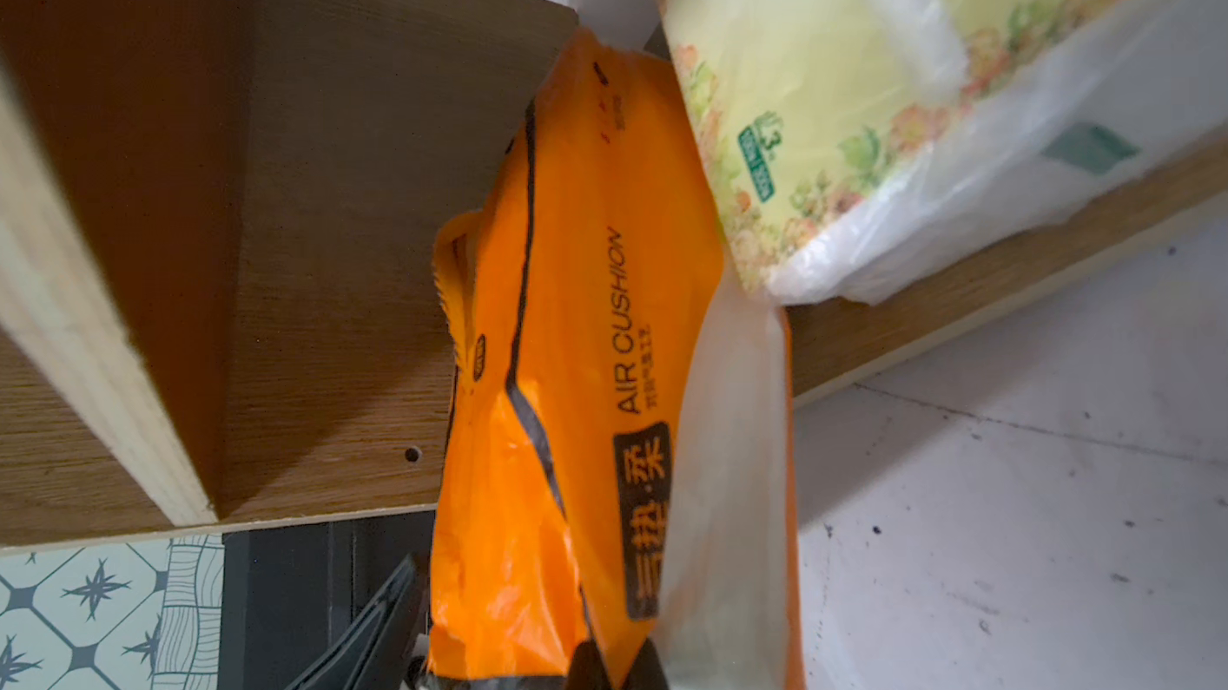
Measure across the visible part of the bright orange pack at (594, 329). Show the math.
Physical size ≈ 12.7 cm
Edge pixels: (581, 31), (611, 680)
Size in pixels = √((611 - 581)² + (680 - 31)²) = 650 px
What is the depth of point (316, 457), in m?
0.193
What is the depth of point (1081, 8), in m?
0.069
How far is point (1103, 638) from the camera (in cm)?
11.7
